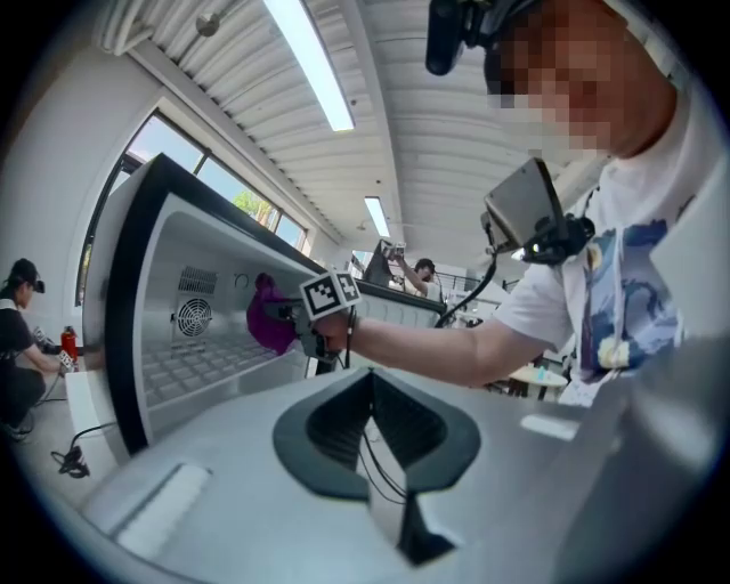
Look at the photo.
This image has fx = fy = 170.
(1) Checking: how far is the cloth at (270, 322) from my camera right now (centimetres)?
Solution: Approximately 30.5 cm
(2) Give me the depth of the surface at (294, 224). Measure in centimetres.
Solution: Approximately 331.2 cm
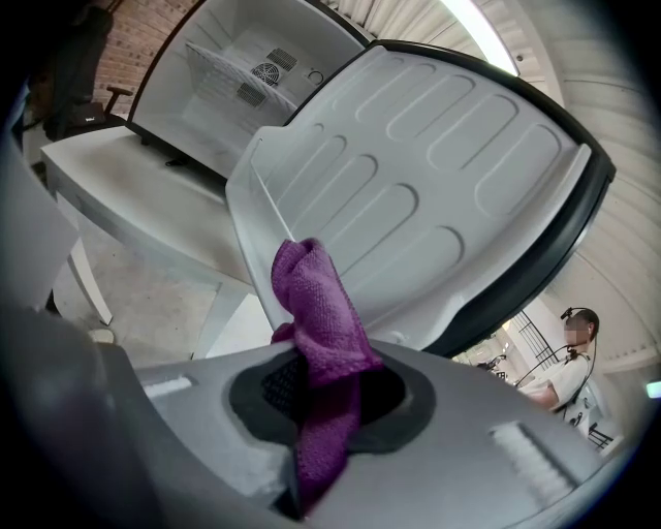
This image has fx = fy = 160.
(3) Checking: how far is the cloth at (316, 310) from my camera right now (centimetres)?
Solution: Approximately 9.2 cm
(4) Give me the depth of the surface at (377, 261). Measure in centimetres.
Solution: Approximately 14.9 cm
